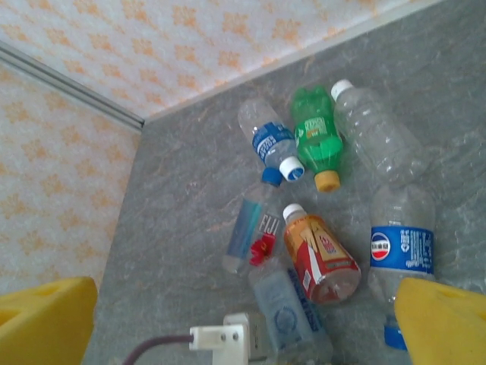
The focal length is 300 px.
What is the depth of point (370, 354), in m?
0.318
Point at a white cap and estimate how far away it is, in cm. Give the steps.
Pixel: (342, 85)
Edge pixels: (331, 95), (348, 81)
Size in the image = sqrt((348 - 331)^2 + (95 - 81)^2) = 22 px
Physical size ≈ 2.9 cm
Distance from the camera = focal length * physical size / size in the image = 300 * 2.9 / 22 = 39.5 cm
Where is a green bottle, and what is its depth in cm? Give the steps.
Pixel: (317, 140)
Edge pixels: (296, 143), (338, 135)
Size in the image = sqrt((338 - 296)^2 + (143 - 135)^2) = 43 px
Physical size ≈ 5.7 cm
Distance from the camera = focal length * physical size / size in the image = 300 * 5.7 / 43 = 39.8 cm
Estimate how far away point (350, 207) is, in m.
0.388
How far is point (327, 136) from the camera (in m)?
0.388
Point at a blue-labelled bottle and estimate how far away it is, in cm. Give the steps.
Pixel: (259, 218)
Edge pixels: (244, 271), (278, 171)
Size in the image = sqrt((278 - 244)^2 + (271 - 171)^2) = 106 px
Physical size ≈ 16.4 cm
Distance from the camera = focal length * physical size / size in the image = 300 * 16.4 / 106 = 46.4 cm
